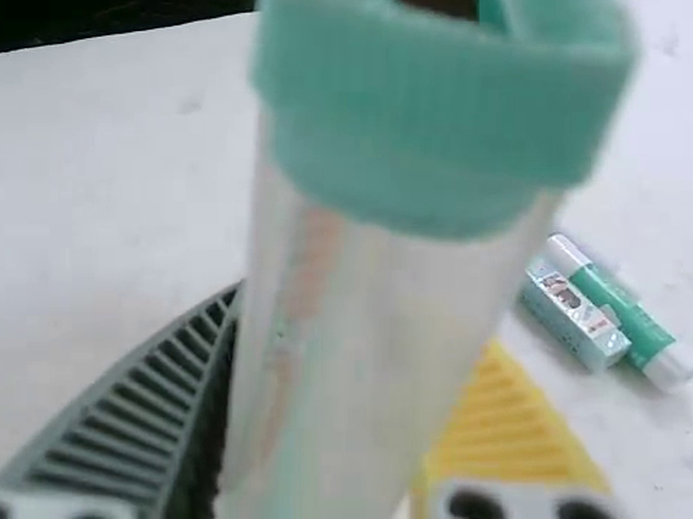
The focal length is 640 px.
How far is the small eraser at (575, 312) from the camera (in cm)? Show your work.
True span: about 2.0 cm
Endpoints: (553, 335), (588, 300)
Apparent span = sqrt((588 - 553)^2 + (335 - 300)^2) = 49 px
Depth = focal length * true span / apparent span = 640 * 2.0 / 49 = 26.1 cm
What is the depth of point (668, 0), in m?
0.51
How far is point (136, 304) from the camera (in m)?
0.27
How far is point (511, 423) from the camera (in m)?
0.09
